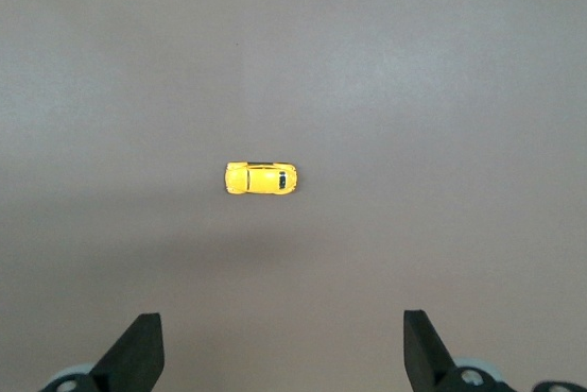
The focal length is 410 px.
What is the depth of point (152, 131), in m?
0.627
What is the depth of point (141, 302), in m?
0.660
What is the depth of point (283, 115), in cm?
62.1
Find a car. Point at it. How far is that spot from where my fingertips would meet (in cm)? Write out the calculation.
Where the fingertips would meet: pixel (284, 318), depth: about 16.4 cm
Car: pixel (261, 180), depth: about 59.0 cm
Ahead = object depth - fingertip depth = 59.0 - 16.4 = 42.6 cm
Right of the fingertips: about -6.1 cm
Down from the fingertips: about -4.3 cm
Straight-line distance = sqrt(ahead^2 + right^2 + down^2) = sqrt(42.6^2 + (-6.1)^2 + (-4.3)^2) = 43.2 cm
